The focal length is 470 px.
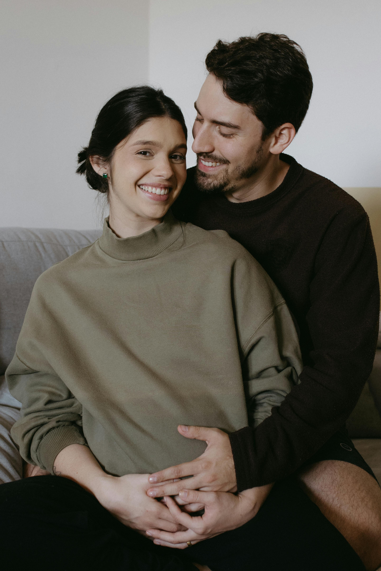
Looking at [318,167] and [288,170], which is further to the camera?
[318,167]

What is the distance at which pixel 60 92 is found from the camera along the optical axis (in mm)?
2473

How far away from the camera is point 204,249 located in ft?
3.83

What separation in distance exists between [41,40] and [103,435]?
6.88ft

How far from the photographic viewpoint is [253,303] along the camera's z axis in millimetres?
1106

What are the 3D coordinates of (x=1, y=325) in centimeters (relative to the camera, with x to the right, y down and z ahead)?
(-63, 13, 157)

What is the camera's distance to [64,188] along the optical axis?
2.55m

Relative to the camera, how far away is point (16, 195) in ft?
7.71

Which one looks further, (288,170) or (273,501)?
(288,170)

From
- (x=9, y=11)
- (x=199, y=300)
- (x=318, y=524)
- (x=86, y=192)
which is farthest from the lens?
(x=86, y=192)

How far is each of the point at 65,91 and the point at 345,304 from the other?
199 centimetres

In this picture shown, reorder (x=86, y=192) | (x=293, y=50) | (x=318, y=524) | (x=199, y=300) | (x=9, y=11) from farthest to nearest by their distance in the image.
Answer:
(x=86, y=192) > (x=9, y=11) > (x=293, y=50) > (x=199, y=300) > (x=318, y=524)

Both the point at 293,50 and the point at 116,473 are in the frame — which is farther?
the point at 293,50

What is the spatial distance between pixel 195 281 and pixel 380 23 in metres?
1.80

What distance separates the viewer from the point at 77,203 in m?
2.63

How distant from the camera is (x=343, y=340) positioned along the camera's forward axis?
1167 mm

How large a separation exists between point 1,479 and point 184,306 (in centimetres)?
64

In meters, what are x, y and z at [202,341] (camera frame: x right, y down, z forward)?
(0.03, 0.13, 1.08)

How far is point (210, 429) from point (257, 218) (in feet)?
2.10

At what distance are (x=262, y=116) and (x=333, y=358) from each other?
27.9 inches

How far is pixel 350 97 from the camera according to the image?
2281 mm

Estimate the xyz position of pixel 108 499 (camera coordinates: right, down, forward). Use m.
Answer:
(-0.17, 0.44, 0.97)

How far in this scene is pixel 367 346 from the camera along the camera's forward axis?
3.84ft
